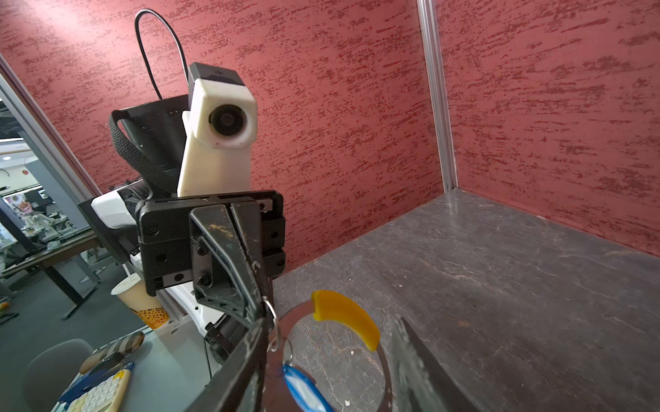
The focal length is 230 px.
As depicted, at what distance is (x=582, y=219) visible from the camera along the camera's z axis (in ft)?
1.706

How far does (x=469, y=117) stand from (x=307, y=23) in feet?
1.744

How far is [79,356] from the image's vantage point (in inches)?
30.84

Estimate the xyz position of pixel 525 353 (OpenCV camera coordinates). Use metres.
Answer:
(0.309, 0.223, 0.358)

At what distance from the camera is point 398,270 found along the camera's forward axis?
594 millimetres

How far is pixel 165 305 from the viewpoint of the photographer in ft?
2.273

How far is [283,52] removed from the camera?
0.619m

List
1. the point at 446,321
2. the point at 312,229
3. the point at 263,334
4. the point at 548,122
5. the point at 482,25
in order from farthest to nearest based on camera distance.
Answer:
the point at 312,229, the point at 482,25, the point at 548,122, the point at 446,321, the point at 263,334

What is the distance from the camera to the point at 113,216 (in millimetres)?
343

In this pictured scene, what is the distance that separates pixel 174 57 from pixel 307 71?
1.075ft

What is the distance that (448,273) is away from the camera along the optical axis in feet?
1.745

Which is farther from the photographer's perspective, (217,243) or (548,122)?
(548,122)

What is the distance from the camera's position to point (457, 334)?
1.363 feet

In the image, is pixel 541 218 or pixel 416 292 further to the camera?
pixel 541 218

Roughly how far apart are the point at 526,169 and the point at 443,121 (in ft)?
0.918

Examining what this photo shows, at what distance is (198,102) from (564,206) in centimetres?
75.8

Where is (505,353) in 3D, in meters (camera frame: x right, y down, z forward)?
(0.284, 0.229, 0.366)

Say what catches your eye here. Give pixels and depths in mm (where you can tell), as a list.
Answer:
- large thin silvery wire keyring (277, 325)
- dark grey table (500, 285): 465 mm
